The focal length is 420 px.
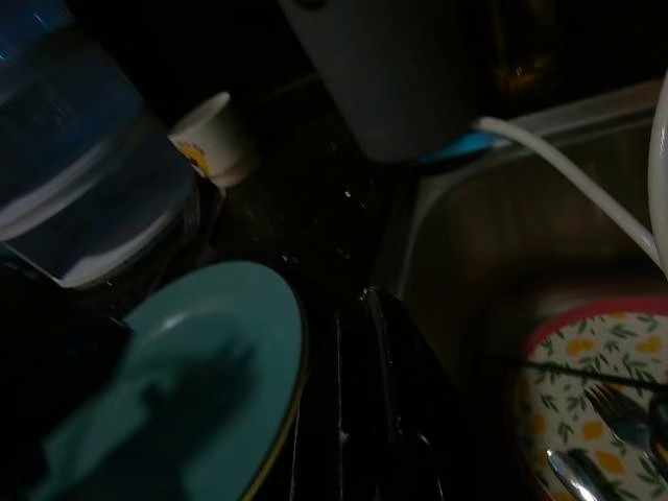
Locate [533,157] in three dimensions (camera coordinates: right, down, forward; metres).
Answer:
(0.164, -0.067, 0.342)

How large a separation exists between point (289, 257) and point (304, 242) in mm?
17

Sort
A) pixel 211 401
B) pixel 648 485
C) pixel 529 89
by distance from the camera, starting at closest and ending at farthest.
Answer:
pixel 211 401 < pixel 648 485 < pixel 529 89

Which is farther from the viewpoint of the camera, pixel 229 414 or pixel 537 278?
pixel 537 278

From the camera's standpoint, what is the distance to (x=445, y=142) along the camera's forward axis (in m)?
0.352

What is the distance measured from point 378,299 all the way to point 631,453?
32.8cm

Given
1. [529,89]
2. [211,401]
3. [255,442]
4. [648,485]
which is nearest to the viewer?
[255,442]

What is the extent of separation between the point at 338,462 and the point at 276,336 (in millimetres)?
191

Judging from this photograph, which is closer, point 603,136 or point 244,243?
point 603,136

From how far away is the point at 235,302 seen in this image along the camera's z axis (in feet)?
0.979

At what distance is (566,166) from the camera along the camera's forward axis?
0.323 metres

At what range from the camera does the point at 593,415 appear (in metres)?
0.331

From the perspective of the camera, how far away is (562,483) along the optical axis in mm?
305

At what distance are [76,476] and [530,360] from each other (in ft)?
1.184

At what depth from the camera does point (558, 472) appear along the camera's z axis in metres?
0.308

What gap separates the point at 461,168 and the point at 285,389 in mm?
246

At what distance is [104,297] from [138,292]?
62 mm

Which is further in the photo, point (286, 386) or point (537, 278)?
point (537, 278)

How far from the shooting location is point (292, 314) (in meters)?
0.246

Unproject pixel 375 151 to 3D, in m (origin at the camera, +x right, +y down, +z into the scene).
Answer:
(0.037, -0.077, 0.372)

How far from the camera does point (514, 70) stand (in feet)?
1.153

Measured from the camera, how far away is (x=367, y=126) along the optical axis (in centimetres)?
35.6

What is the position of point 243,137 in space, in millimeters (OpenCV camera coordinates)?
(-101, -116, 480)
